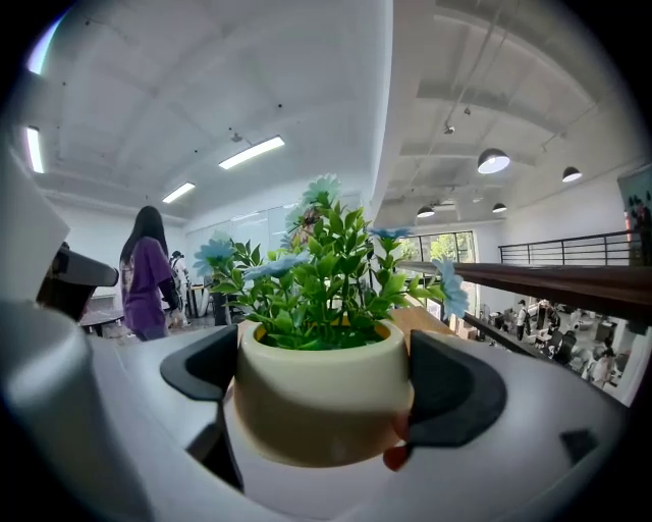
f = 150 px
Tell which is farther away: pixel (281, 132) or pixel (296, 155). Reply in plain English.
For pixel (281, 132) versus pixel (296, 155), the deeper object is pixel (296, 155).
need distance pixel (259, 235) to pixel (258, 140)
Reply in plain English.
The vector from pixel (259, 235) to pixel (258, 140) has a length of 2.06m.
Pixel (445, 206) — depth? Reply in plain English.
The depth at pixel (445, 206) is 4.06m.
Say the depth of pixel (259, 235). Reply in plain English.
The estimated depth of pixel (259, 235) from the camera is 3.40m.
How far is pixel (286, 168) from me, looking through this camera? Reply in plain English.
In this image, the depth of pixel (286, 168) is roughly 3.26m.
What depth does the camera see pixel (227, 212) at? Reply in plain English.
The distance between the lens and pixel (227, 212) is 3.67m.
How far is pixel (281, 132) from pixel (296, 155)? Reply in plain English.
Pixel (281, 132) and pixel (296, 155) are 0.69m apart.
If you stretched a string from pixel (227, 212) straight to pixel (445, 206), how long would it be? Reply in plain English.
Straight-line distance, pixel (227, 212) to pixel (445, 206): 6.53m.
